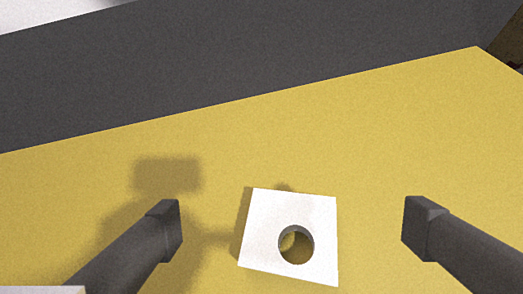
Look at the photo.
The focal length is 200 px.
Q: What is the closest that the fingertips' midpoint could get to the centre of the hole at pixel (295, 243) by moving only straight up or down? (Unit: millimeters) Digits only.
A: 3
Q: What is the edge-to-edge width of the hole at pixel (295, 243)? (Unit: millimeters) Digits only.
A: 31
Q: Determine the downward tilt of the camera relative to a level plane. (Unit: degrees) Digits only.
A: 54
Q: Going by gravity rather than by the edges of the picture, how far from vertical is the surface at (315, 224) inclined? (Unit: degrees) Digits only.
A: 90
